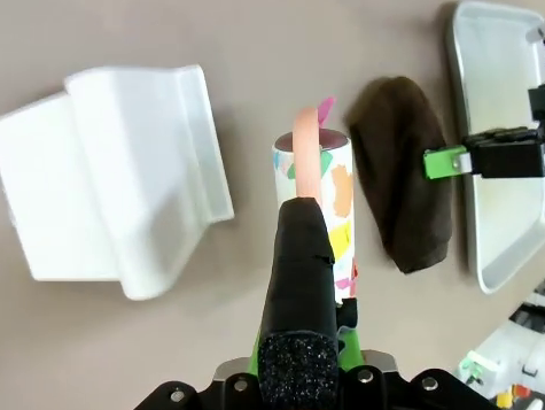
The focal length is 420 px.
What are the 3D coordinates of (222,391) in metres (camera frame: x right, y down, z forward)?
(-0.013, 0.048, 0.099)

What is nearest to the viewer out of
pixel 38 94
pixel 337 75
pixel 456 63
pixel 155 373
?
pixel 38 94

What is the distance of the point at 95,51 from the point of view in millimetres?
240

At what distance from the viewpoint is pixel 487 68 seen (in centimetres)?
46.8

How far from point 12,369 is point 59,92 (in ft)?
0.629

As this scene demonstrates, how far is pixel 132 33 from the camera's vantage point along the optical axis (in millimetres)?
251

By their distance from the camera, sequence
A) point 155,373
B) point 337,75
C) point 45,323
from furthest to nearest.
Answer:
point 337,75 → point 155,373 → point 45,323

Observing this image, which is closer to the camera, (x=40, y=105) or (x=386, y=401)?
(x=386, y=401)

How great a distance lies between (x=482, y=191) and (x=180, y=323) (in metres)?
0.401

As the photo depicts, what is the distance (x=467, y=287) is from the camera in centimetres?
50.3

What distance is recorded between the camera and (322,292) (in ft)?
0.389

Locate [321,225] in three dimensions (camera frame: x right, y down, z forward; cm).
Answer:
(1.8, 0.8, 15.4)

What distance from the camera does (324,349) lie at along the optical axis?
0.099 meters

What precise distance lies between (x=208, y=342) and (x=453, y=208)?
0.319 m

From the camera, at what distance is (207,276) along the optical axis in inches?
12.04

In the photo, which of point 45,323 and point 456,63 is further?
point 456,63

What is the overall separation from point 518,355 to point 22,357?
816 mm

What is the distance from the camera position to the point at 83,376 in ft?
0.864

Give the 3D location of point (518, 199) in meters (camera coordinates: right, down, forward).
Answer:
(0.369, -0.007, 0.552)

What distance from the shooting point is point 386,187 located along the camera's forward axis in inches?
14.59

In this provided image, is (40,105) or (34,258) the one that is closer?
(40,105)

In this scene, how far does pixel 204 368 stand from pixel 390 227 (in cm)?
21.1

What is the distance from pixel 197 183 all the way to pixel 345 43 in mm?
190
